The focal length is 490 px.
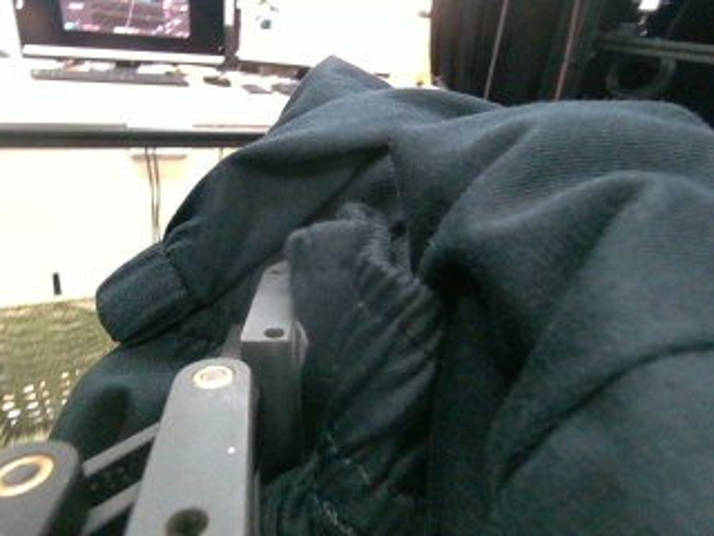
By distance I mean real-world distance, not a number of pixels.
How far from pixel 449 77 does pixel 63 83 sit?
158.0 cm

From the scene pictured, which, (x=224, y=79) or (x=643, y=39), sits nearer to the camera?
(x=643, y=39)

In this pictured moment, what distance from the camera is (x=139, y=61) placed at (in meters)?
1.52

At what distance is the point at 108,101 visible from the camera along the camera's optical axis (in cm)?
123.9

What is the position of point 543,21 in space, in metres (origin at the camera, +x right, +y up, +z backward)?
(0.552, 0.735, -1.474)

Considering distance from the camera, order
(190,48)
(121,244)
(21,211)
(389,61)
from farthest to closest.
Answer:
(389,61), (190,48), (121,244), (21,211)

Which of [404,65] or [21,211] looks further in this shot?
[404,65]

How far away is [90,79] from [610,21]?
1.52 m

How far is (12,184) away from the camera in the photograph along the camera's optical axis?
1.16 m

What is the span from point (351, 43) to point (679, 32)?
3.403ft

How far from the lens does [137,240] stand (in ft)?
4.53

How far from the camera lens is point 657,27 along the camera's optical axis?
1.40m

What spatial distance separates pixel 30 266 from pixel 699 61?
1.84 m

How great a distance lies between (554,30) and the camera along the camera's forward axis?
1468 millimetres

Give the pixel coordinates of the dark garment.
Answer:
[567, 280]

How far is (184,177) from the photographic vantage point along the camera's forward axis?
1399 mm

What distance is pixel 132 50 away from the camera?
4.906 feet

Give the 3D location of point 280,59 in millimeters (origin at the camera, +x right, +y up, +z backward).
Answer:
(-282, 756, -1735)
